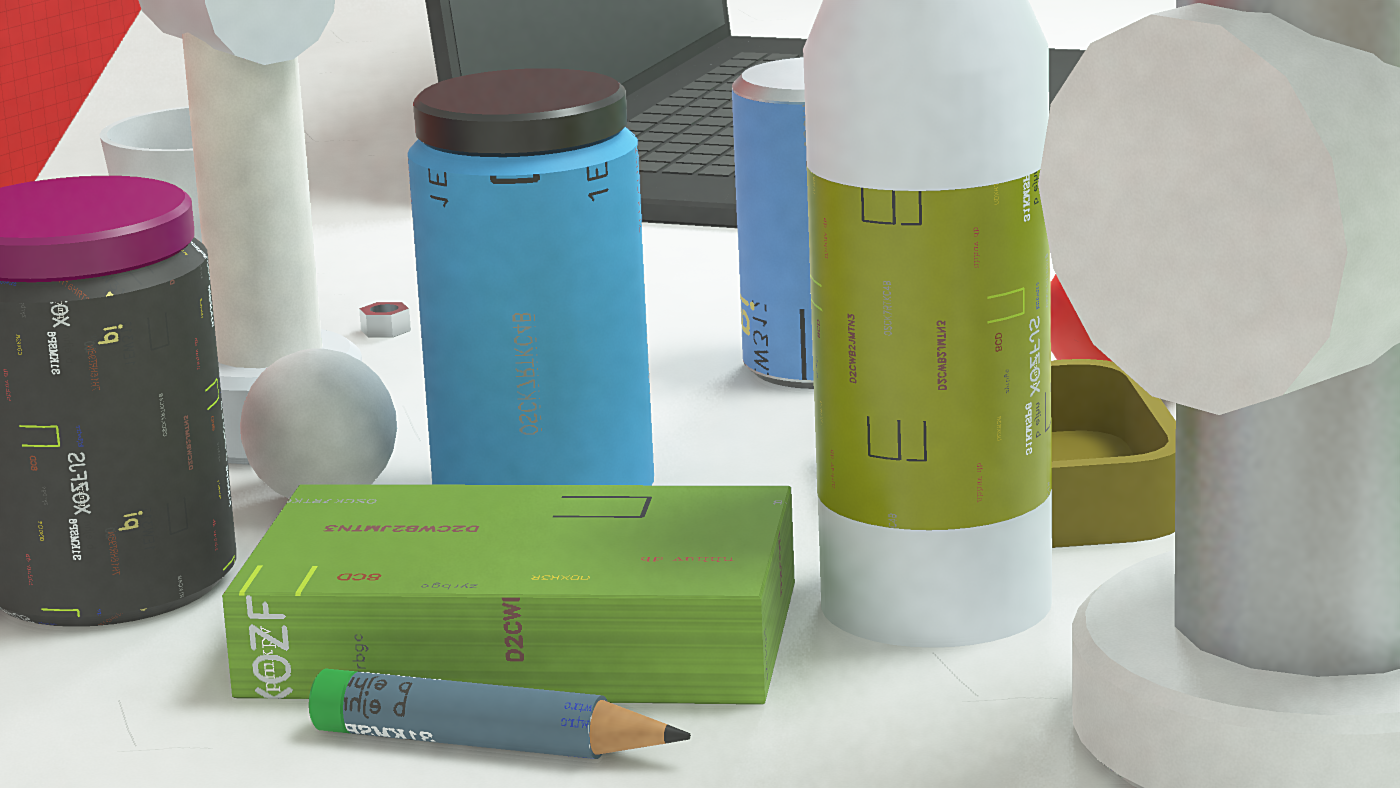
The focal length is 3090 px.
What distance is the jar at pixel [531, 280] from the camera at, in cm? Tell me briefly.
From the viewpoint of this photo, the jar at pixel [531, 280] is 105.9 cm away.
What distance is the marker at pixel [480, 715] from the camera at, in cm? Tell me briefly.
From the viewpoint of this photo, the marker at pixel [480, 715] is 91.5 cm away.
What distance is pixel [178, 306] from the camera at, in cm? Tell me briefly.
From the viewpoint of this photo, pixel [178, 306] is 101.0 cm away.
What distance is pixel [73, 391] from the camera at, in cm? Tell me briefly.
From the viewpoint of this photo, pixel [73, 391] is 99.7 cm away.
What distance is the nut at pixel [385, 319] from the camera at, in cm? Tell me briefly.
From the viewpoint of this photo, the nut at pixel [385, 319] is 131.9 cm away.
